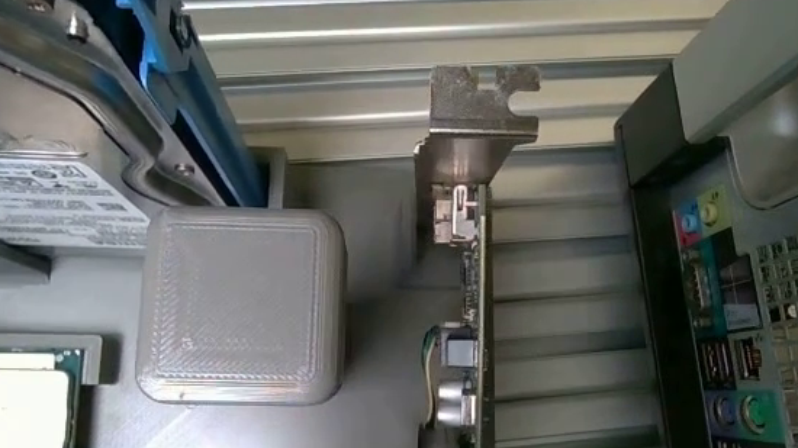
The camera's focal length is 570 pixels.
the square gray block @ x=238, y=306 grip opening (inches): 1.1
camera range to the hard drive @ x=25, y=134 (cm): 10.8
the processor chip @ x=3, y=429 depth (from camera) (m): 0.187
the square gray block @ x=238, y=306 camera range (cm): 7.6
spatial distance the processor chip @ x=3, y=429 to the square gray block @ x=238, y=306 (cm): 16.1
